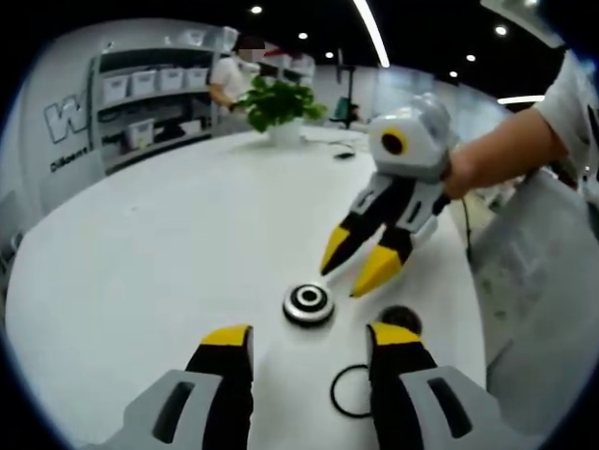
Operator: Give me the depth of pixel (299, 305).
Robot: around 6.0 in
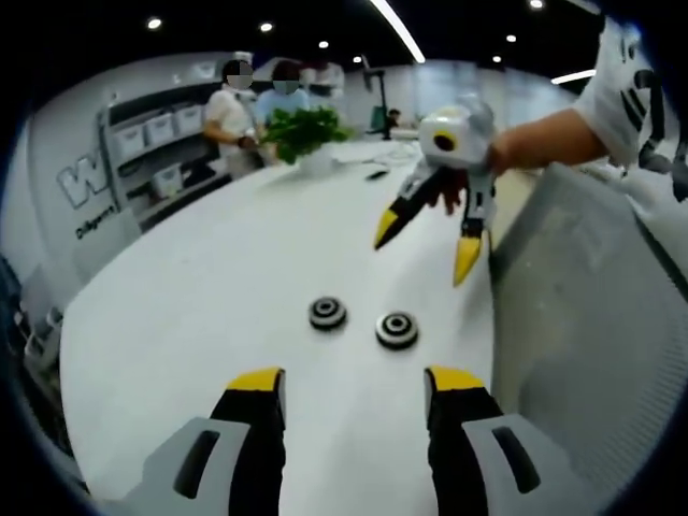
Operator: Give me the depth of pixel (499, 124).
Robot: around 134.2 in
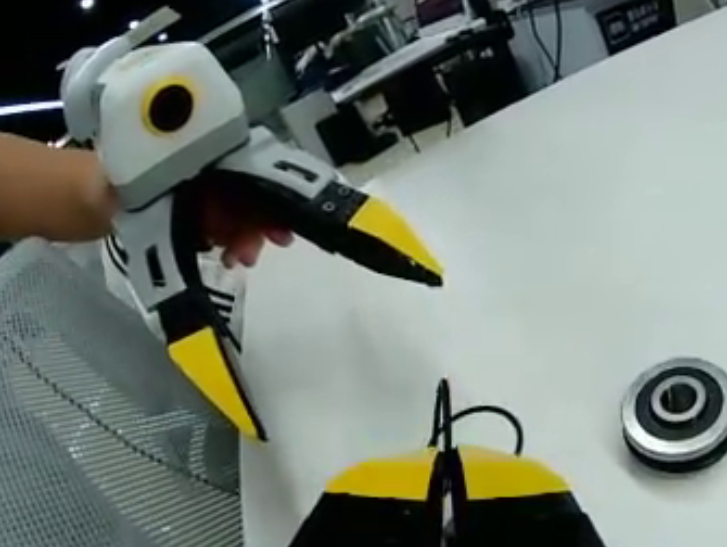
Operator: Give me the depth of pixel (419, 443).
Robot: around 7.8 in
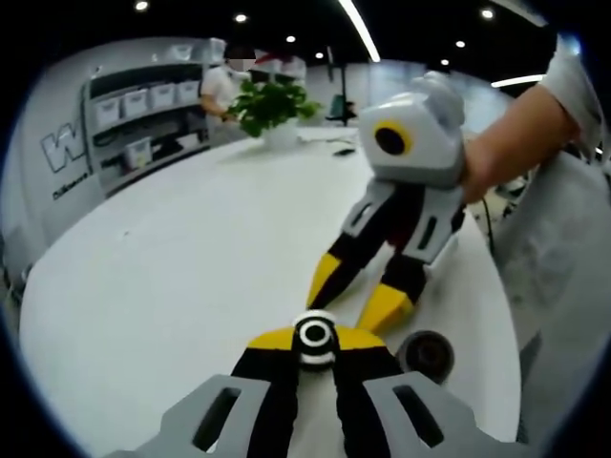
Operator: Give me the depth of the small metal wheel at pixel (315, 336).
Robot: around 4.8 in
